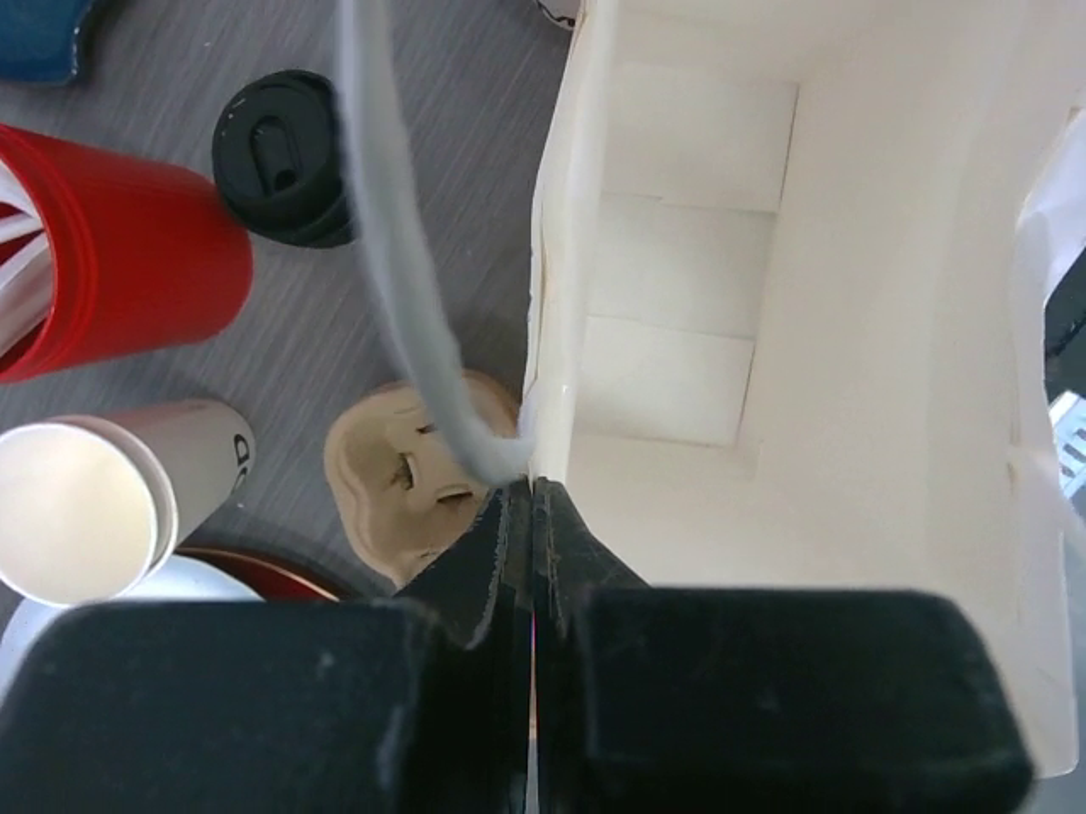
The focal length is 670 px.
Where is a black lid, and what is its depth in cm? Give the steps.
Pixel: (280, 133)
Edges: (266, 77), (287, 242)
Apparent size = sqrt((287 - 266)**2 + (242 - 77)**2) = 166 px
True size ~ 8.3 cm
Distance from the camera = focal length * true size / apparent size = 670 * 8.3 / 166 = 33.5 cm
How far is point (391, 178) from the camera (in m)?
0.380
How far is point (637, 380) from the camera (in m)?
0.366
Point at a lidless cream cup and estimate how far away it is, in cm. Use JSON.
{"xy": [94, 509], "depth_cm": 29.7}
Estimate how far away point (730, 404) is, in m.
0.362
